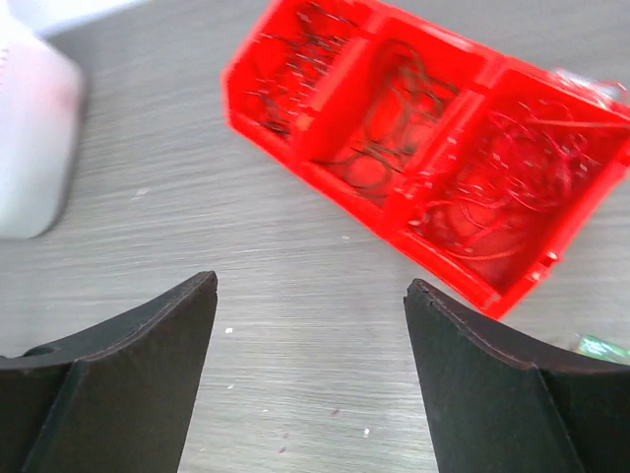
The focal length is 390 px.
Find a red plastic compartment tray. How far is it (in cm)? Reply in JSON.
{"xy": [475, 160], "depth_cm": 36.7}
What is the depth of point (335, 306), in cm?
40.3
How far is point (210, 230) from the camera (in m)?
0.479
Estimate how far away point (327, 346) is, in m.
0.399
